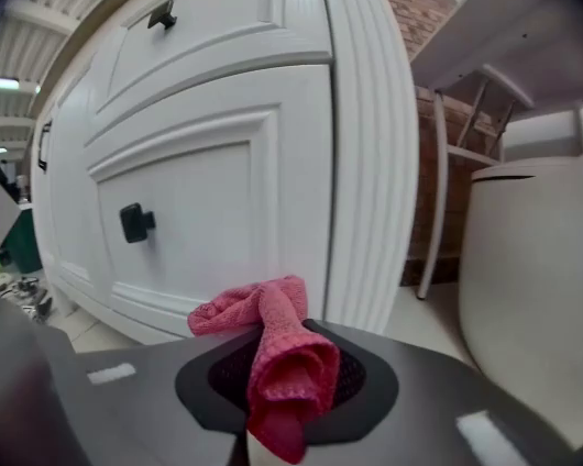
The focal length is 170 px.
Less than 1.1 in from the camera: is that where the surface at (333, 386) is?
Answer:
no
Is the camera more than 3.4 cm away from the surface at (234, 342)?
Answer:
yes
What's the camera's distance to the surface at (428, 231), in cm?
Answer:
81.2 cm
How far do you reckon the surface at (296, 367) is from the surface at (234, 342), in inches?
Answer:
1.4 in
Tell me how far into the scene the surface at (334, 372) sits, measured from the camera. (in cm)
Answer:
6.8 cm
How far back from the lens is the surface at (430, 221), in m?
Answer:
0.794 m
